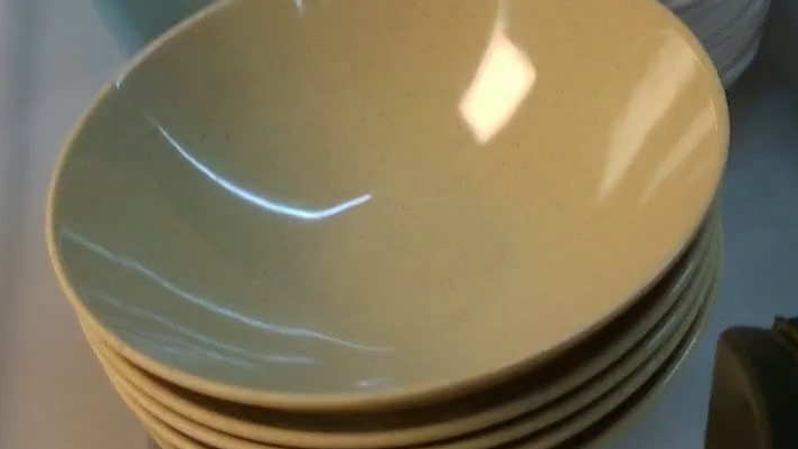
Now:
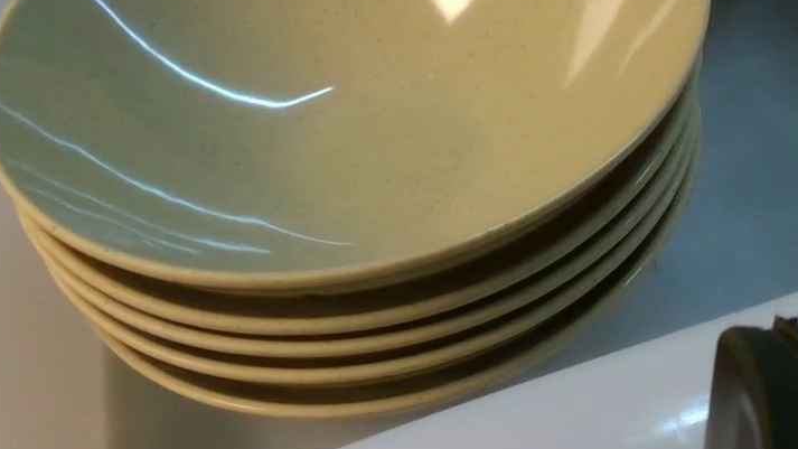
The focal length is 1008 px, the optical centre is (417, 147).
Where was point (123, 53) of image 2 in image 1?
[177, 164]
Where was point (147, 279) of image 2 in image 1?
[206, 394]
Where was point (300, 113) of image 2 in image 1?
[339, 221]
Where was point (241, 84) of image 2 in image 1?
[283, 193]
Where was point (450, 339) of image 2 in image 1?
out of view
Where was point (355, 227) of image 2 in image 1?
[393, 332]
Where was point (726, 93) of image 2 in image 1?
[746, 197]
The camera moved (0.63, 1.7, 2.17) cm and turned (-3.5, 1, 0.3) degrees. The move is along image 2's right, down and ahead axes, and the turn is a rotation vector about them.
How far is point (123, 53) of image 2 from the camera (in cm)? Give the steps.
In image 1: (177, 164)
Lens distortion: small
Without the rotation = (177, 164) rotated by (3.5, -1, -0.3) degrees = (158, 104)
Disparity in y = 104 - 53 = 51 px
Pixels from centre = 104 - 147 = -43 px
Depth = (focal length · move down - pixels from centre · move ahead) / disparity = (1008 · 1.7 - (-43) · 2.17) / 51 = (1713.6 - (-93.31)) / 51 = 1806.91 / 51 = 35.4 cm
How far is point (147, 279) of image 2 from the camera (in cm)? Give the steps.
In image 1: (206, 394)
Lens distortion: small
Without the rotation = (206, 394) rotated by (3.5, -1, -0.3) degrees = (192, 332)
Disparity in y = 332 - 279 = 53 px
Pixels from centre = 332 - 147 = 185 px
Depth = (focal length · move down - pixels from centre · move ahead) / disparity = (1008 · 1.7 - 185 · 2.17) / 53 = (1713.6 - 401.45) / 53 = 1312.15 / 53 = 24.8 cm
